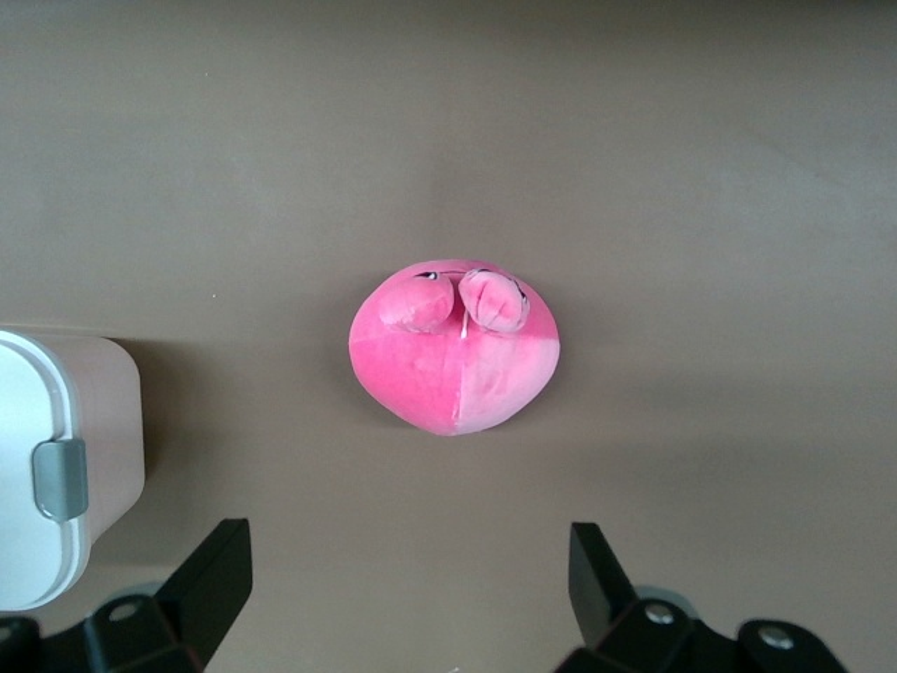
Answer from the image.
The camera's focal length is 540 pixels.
Is the plush situated within 21 cm of the tips of the gripper's fingers, straight-line?
no
In this photo, is the gripper on the right or the left side of the box seen at 70,389?
right
